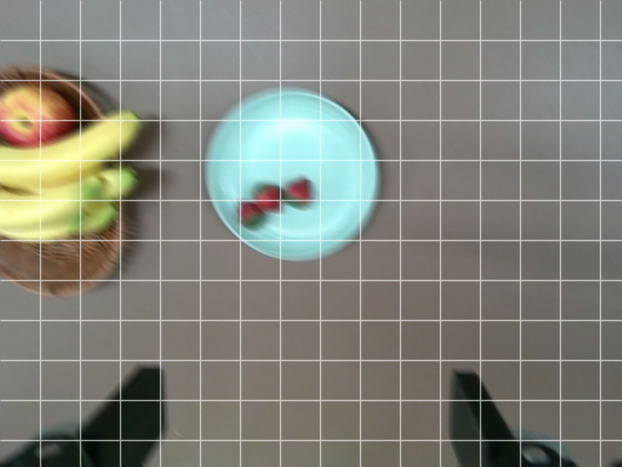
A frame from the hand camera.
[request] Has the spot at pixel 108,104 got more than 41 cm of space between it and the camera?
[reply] Yes.
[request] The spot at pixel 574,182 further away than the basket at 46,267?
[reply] No.
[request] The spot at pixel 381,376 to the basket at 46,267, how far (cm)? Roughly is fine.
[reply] Approx. 46 cm.
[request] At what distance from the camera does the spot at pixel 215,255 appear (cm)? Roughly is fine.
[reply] Approx. 64 cm.
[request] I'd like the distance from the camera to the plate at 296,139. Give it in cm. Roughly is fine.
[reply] Approx. 58 cm.
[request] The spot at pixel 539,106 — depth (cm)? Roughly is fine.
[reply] Approx. 54 cm.
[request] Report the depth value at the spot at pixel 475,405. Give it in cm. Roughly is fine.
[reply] Approx. 13 cm.
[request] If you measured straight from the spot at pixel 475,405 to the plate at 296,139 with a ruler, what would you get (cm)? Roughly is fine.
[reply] Approx. 48 cm.
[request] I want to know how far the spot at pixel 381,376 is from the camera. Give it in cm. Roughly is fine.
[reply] Approx. 66 cm.
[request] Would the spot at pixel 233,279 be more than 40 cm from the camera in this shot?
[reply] Yes.
